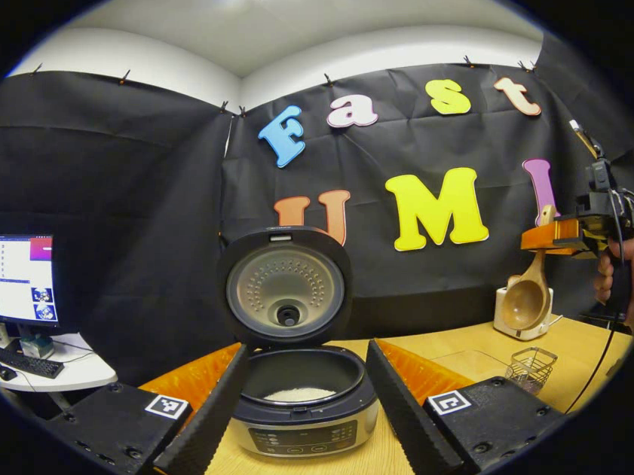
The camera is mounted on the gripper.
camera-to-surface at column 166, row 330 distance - 73.1 cm
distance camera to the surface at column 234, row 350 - 13.2 cm
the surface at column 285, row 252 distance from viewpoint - 35.3 cm
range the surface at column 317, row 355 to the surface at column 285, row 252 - 21.6 cm
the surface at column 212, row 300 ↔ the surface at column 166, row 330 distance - 25.1 cm
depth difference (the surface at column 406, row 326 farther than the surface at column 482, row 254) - 9.7 cm
